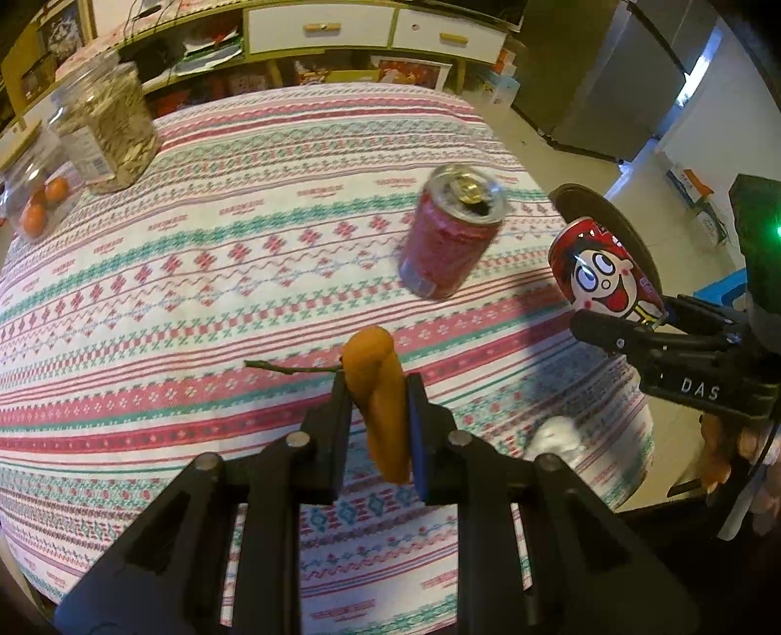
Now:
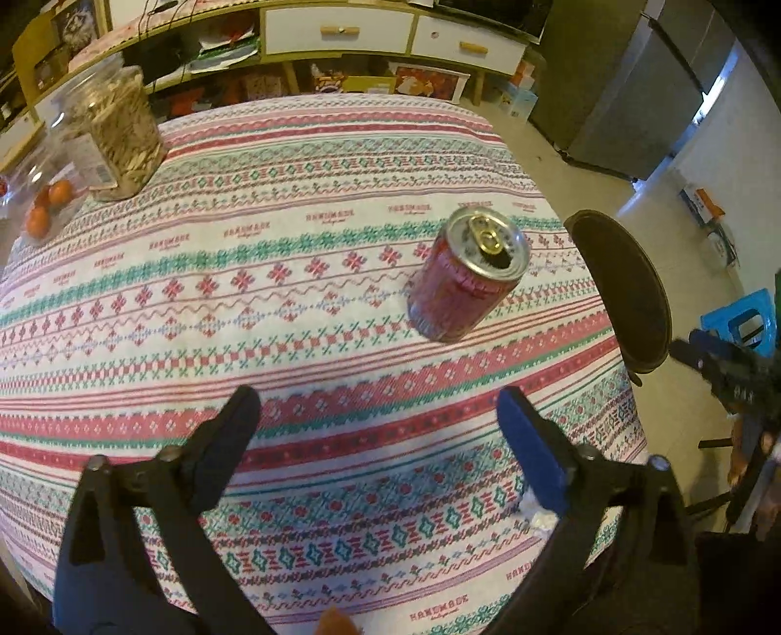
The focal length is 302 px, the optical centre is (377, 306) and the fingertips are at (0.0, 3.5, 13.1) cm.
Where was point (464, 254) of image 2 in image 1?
[445, 203]
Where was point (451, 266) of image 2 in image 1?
[434, 216]
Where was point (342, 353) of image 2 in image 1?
[337, 313]
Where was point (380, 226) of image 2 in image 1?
[369, 198]
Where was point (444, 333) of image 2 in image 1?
[434, 290]
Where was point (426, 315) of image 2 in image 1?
[416, 271]
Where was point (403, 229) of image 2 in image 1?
[390, 200]
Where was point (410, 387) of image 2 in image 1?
[405, 342]
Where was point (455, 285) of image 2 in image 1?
[439, 233]
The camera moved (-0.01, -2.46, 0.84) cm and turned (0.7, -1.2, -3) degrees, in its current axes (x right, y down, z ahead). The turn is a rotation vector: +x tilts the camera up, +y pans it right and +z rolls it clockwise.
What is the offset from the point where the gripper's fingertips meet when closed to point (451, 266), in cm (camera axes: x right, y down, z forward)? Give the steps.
Same point in image 1: (434, 216)
Lens distortion: too large to triangulate
Depth by eye ≈ 14.1 cm
Right of the camera = (x − centre x) × depth ÷ focal length = (451 − 377) × 14.1 ÷ 302 = 3.5 cm
Down from the camera = (y − centre y) × depth ÷ focal length = (266 − 306) × 14.1 ÷ 302 = -1.9 cm
From the fingertips = (right, down, depth) − fingertips = (3.5, -1.9, 14.1) − (0.0, 3.5, 13.1) = (3.5, -5.4, 1.0) cm
Would closing now pinch that exact spot? no
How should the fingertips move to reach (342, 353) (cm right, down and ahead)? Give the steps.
Same point in image 1: (337, 313)
Lens distortion: small
Without the rotation = (337, 313) rotated by (-0.7, 1.2, 3) degrees = (343, 315)
Shift in y = 315 − 353 = -38 px
Pixels from centre = 315 − 306 = 9 px
Depth = (focal length × move down − pixels from centre × move ahead) ÷ shift = (302 × (-2.46) − 9 × 0.84) ÷ (-38) = (-742.92 − 7.56) ÷ (-38) = -750.48 ÷ (-38) = 19.7 cm
Right of the camera = (x − centre x) × depth ÷ focal length = (342 − 377) × 19.7 ÷ 302 = -2.3 cm
Down from the camera = (y − centre y) × depth ÷ focal length = (353 − 306) × 19.7 ÷ 302 = 3.1 cm
From the fingertips = (right, down, depth) − fingertips = (-2.3, 3.1, 19.7) − (0.0, 3.5, 13.1) = (-2.3, -0.4, 6.6) cm
Would closing now pinch that exact spot? no
